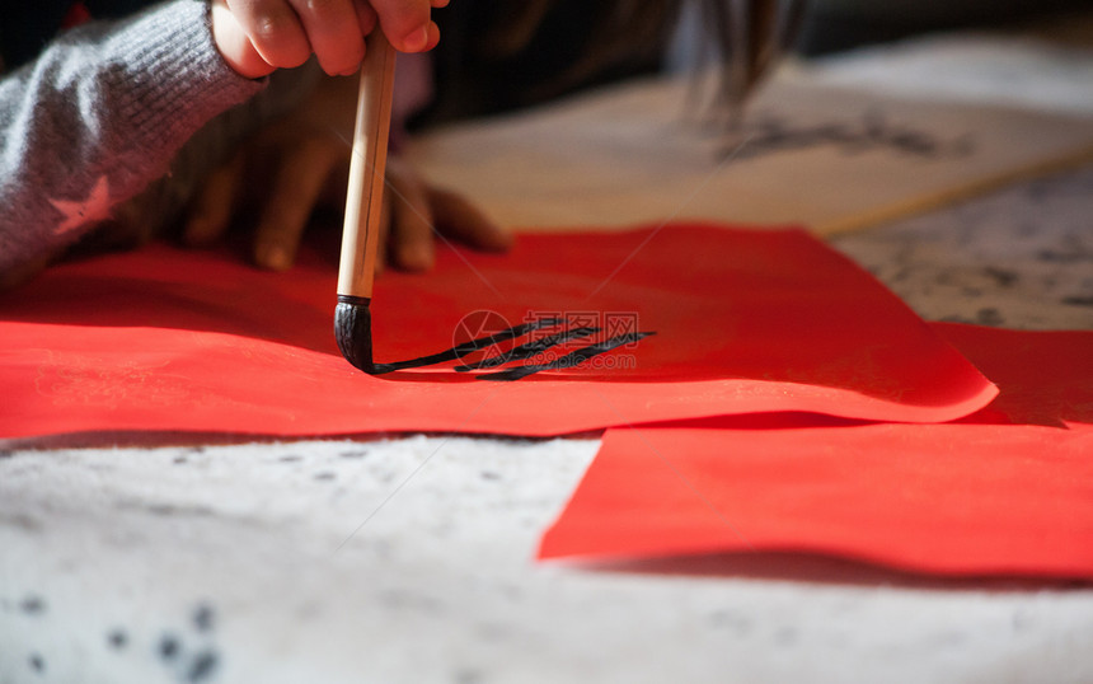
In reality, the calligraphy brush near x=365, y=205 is 1.3 centimeters wide.
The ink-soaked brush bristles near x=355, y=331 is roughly 1.5 centimeters across.
